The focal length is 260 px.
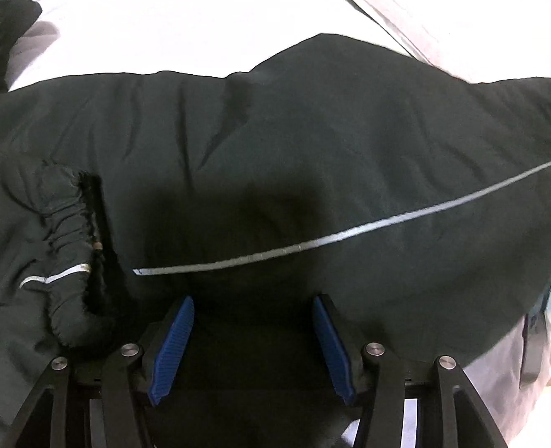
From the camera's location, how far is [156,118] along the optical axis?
11.8cm

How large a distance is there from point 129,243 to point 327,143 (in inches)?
4.33

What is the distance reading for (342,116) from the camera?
0.432 feet

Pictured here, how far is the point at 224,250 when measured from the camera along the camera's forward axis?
11.2 centimetres

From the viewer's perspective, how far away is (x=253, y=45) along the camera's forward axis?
0.612 feet

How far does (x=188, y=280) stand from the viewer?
10.9 centimetres

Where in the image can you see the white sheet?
(178, 11)

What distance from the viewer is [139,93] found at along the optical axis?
121 mm

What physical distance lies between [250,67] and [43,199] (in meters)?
0.173

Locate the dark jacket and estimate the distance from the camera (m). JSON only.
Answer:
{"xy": [302, 148], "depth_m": 0.124}

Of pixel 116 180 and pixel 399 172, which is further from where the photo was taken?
pixel 399 172

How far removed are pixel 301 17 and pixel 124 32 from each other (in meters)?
0.192

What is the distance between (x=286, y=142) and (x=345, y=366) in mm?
103

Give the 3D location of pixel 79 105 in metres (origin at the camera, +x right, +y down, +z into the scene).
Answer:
(-0.119, -0.075, 0.110)

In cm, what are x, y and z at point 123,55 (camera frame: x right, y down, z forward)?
(-12.4, -14.3, 15.1)

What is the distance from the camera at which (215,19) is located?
7.40 inches

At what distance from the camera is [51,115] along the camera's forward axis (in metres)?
0.103

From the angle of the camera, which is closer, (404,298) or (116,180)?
(116,180)
